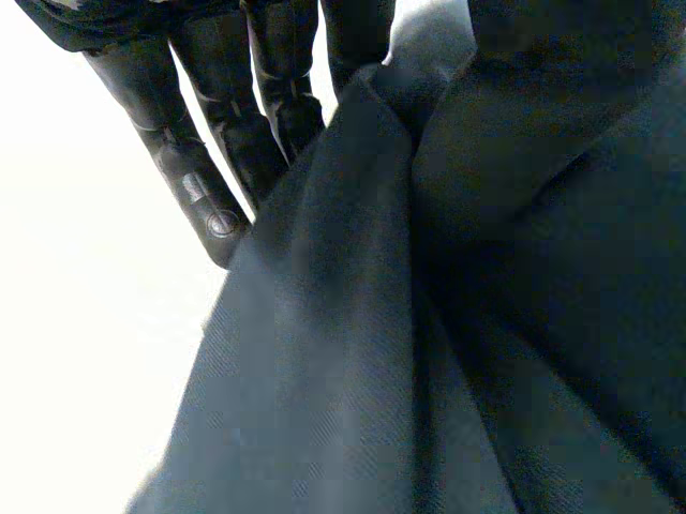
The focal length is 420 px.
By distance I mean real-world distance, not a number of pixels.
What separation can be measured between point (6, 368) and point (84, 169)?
0.227 meters

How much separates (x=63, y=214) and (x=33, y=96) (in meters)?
0.123

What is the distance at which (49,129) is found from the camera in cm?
44.1

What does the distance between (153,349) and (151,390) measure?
0.176 feet

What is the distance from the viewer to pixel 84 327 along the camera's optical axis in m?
0.401

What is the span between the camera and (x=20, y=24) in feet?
1.345

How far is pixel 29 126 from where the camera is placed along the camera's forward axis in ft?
1.432

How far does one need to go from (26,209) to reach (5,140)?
0.237 feet

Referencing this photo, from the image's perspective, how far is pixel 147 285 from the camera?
20.07 inches

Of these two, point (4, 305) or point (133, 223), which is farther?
point (133, 223)

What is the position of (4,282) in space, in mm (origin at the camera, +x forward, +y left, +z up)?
(384, 312, -20)

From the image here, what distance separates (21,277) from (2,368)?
107 mm

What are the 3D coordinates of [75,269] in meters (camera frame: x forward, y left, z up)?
(0.459, 0.295, -0.010)

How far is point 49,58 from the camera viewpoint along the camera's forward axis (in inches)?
16.64

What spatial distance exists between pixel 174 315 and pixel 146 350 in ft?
0.283

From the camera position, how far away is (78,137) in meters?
0.449

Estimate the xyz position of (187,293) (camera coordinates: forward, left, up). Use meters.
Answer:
(0.524, 0.196, -0.042)

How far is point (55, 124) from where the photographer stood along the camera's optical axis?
1.447 ft

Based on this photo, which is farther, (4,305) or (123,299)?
(123,299)

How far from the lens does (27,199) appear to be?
454 millimetres
